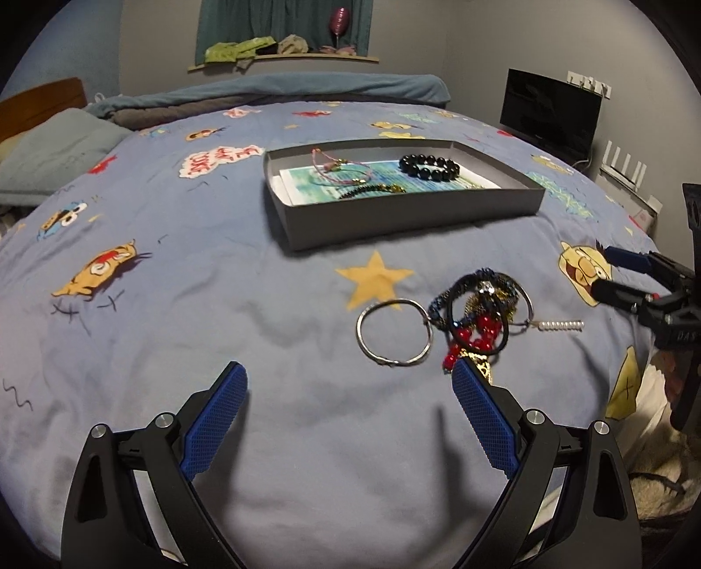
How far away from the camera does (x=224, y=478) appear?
0.294 ft

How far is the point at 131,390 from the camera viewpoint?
4.13 inches

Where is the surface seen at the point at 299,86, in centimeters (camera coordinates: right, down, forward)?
(-22.7, -90.6, 93.8)

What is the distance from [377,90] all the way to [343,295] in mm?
1267

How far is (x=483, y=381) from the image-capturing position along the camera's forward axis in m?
0.087

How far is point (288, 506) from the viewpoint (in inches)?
3.39

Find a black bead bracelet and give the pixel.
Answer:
(430, 167)

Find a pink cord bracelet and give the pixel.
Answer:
(340,169)

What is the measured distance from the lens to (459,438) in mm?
114

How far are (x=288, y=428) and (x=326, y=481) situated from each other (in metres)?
0.031

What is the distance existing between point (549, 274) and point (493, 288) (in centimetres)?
8.6

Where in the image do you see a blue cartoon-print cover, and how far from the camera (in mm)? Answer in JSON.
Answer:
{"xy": [219, 307], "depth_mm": 151}

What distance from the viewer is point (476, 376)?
91mm

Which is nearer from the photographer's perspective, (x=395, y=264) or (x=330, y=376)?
(x=330, y=376)

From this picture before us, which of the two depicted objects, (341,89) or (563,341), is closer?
(563,341)

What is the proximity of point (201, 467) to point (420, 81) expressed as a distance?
1.522 m

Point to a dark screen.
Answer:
[550,110]

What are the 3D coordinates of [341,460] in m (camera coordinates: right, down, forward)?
(-0.004, 0.078, 0.106)

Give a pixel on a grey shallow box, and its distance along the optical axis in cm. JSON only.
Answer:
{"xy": [408, 215], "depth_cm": 20.2}

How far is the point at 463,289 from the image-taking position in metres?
0.178

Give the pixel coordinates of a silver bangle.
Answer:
[393,331]

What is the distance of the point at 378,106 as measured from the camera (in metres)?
0.895

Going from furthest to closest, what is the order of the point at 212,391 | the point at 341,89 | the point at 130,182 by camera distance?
the point at 341,89, the point at 130,182, the point at 212,391
